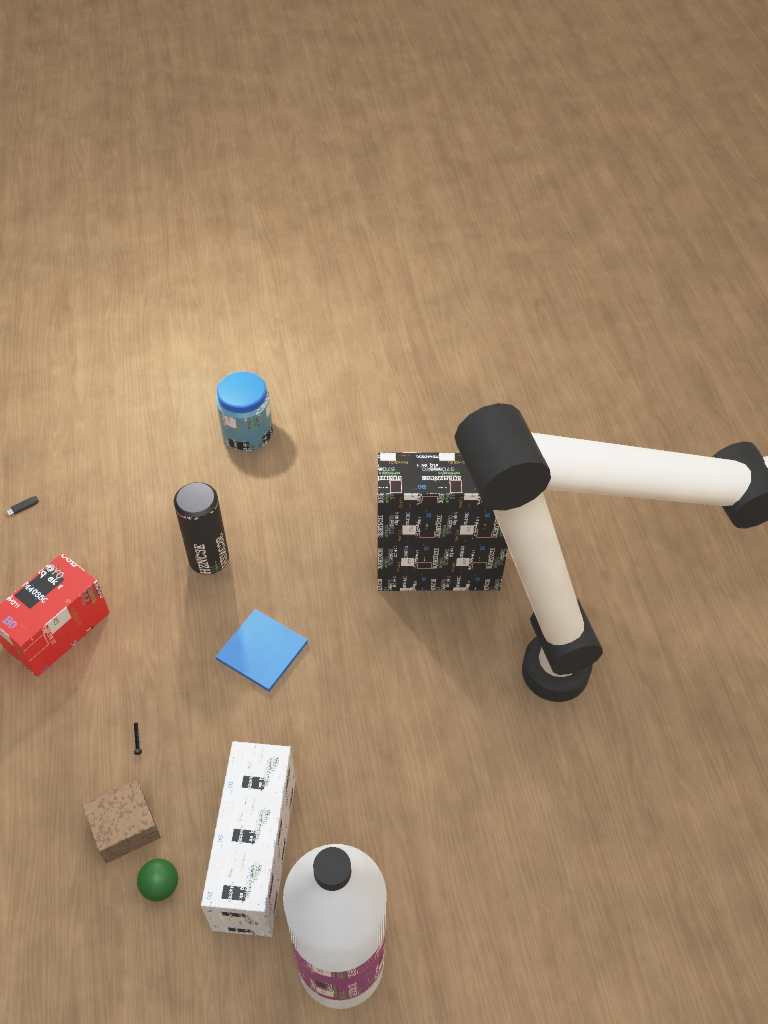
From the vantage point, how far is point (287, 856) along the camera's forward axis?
114.2 centimetres

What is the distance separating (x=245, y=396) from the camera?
1.41 metres

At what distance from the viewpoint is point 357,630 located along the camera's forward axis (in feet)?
4.30

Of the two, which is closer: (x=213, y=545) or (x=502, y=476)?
(x=502, y=476)

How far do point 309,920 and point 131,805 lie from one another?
34.8cm

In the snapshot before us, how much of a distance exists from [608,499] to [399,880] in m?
0.59

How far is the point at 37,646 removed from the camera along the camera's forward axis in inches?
48.51

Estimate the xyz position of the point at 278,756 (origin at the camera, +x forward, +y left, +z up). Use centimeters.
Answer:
(111.3, 11.2, -26.0)

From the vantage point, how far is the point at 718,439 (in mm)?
1502

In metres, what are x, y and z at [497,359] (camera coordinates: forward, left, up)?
(1.593, -0.173, 0.232)

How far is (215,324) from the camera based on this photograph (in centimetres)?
163.2

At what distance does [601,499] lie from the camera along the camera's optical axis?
1.44m

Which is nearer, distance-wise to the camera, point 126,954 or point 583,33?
point 126,954

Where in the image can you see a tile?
(261, 650)

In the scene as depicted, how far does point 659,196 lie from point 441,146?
403mm

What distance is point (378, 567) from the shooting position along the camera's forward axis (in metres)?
1.30

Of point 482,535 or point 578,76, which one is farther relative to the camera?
point 578,76

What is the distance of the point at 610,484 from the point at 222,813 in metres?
0.52
